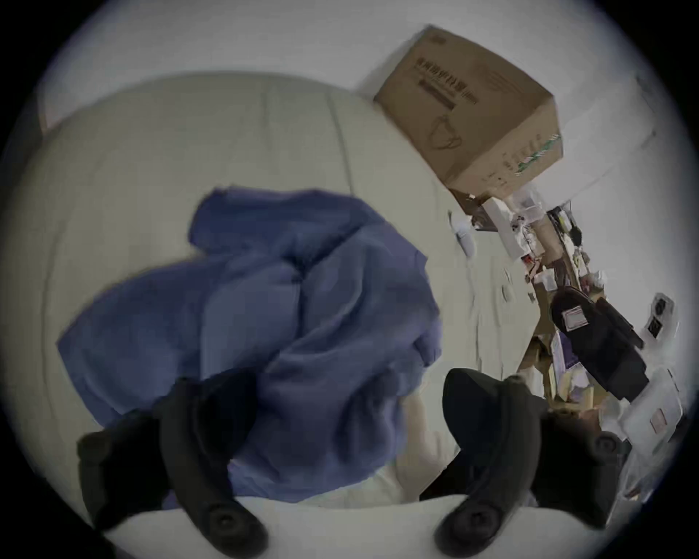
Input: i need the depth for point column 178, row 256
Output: 0.173 m
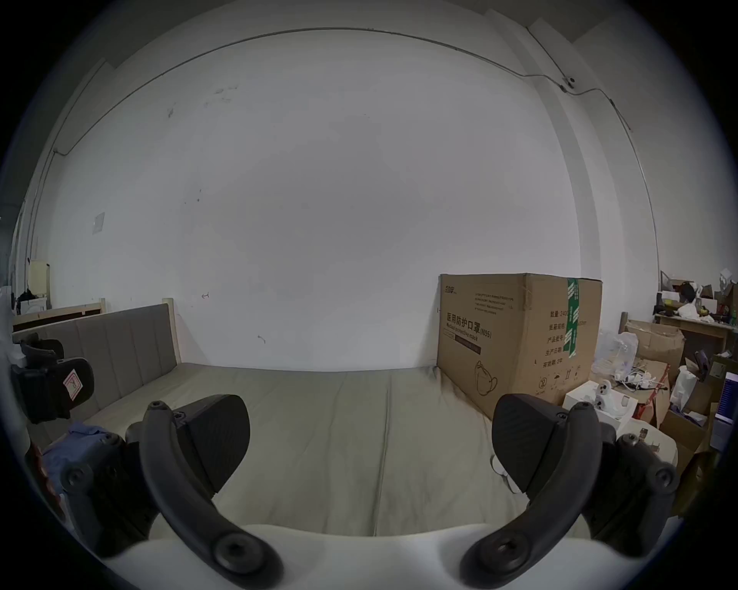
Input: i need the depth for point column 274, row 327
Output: 1.025 m
